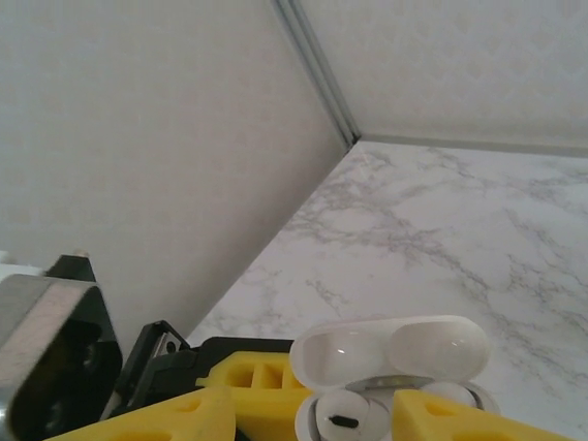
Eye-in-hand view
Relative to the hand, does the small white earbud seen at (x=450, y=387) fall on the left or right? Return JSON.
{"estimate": "right"}
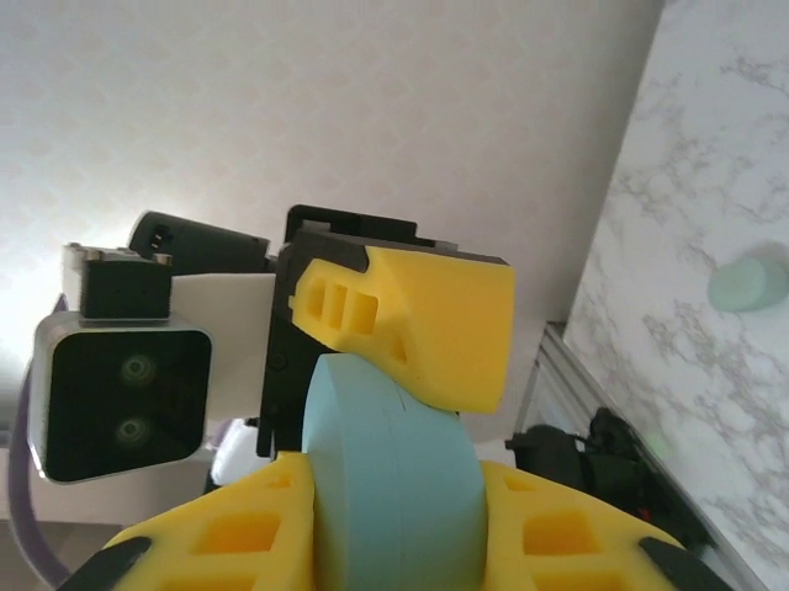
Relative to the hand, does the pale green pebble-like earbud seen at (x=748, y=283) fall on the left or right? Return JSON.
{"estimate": "right"}
